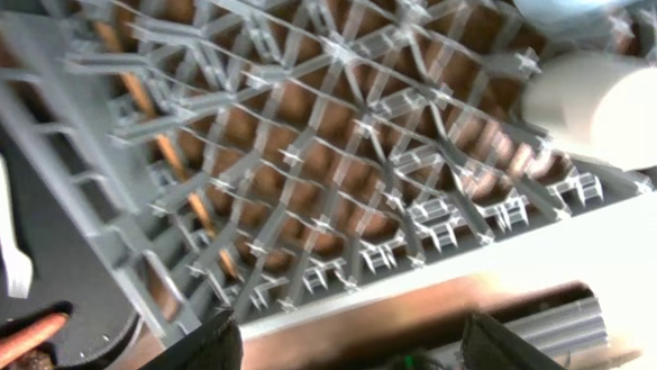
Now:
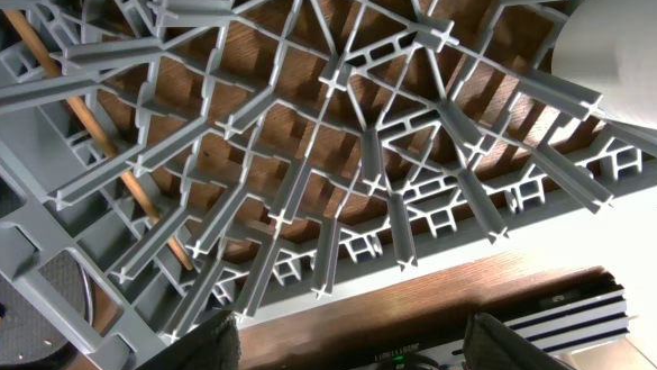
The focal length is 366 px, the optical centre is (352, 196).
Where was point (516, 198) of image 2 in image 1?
[503, 217]
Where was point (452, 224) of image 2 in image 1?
[453, 240]
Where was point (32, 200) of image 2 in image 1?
[126, 211]
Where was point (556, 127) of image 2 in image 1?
[530, 159]
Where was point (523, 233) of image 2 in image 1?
[511, 245]
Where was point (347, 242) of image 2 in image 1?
[367, 255]
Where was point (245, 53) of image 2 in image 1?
[292, 104]
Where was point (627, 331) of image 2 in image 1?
[606, 334]
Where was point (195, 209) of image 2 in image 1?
[243, 225]
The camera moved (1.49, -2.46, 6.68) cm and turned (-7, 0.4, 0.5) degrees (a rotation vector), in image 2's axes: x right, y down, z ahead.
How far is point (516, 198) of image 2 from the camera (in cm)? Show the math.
Same point in image 1: (503, 217)
Lens distortion: small
With the camera's turn undone = (503, 217) rotated by (7, -0.4, -0.5) degrees = (500, 171)
Shift in y = 171 − 198 = -27 px
Pixels from centre = 171 − 196 = -25 px
Depth = (focal length × move down − pixels from centre × move ahead) ÷ shift = (366 × (-2.46) − (-25) × 6.68) ÷ (-27) = (-900.36 − (-167)) ÷ (-27) = -733.36 ÷ (-27) = 27.2 cm
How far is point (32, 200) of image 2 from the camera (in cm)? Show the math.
Same point in image 1: (126, 211)
Lens distortion: small
With the camera's turn undone = (126, 211) rotated by (7, -0.4, -0.5) degrees = (122, 168)
Shift in x = 122 − 32 = 90 px
Pixels from centre = 122 − 352 = -230 px
Depth = (focal length × move right − pixels from centre × move ahead) ÷ shift = (366 × 1.49 − (-230) × 6.68) ÷ 90 = (545.34 − (-1536.4)) ÷ 90 = 2081.74 ÷ 90 = 23.1 cm
